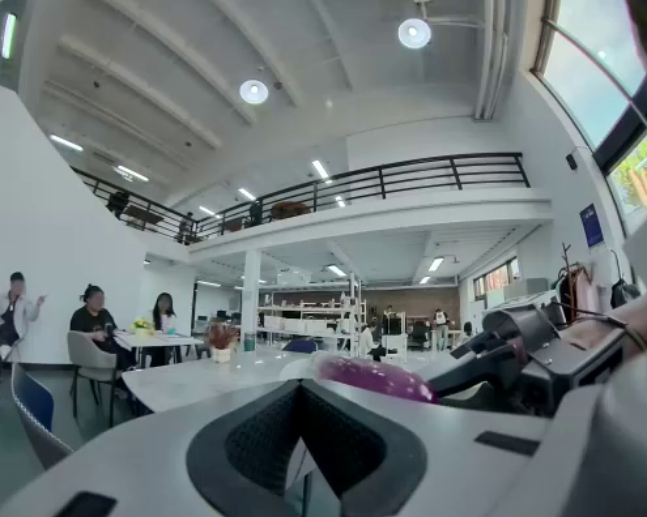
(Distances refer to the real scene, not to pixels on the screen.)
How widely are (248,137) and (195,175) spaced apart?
8.509 ft

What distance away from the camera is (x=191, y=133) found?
16.674 ft

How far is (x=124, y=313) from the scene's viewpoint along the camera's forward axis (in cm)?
216.2

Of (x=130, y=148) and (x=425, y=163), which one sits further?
(x=130, y=148)

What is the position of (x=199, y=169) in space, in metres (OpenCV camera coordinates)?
(-4.420, -3.444, 6.224)

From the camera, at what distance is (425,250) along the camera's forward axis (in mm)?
4534

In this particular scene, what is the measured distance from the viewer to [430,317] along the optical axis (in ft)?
23.540

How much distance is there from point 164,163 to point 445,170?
342.82 inches

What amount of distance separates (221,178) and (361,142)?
14.284 ft

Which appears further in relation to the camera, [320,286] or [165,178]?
[165,178]

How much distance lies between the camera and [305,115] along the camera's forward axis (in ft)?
16.278

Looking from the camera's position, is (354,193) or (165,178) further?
(165,178)

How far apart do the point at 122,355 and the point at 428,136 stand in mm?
5943

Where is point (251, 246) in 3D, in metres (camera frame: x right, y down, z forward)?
(-1.555, -0.295, 4.142)

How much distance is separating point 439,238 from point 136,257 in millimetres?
5960

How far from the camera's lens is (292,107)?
5.133 meters

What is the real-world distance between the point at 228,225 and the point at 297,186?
92.07 inches

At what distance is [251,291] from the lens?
3.833 metres

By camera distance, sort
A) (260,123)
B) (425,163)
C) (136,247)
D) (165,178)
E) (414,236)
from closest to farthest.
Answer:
(136,247) → (425,163) → (414,236) → (260,123) → (165,178)

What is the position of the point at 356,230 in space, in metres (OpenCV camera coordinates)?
(0.554, -0.478, 3.380)

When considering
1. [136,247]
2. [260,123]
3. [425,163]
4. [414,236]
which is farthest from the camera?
[260,123]

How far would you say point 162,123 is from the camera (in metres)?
4.366

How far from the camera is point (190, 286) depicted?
6.021 m
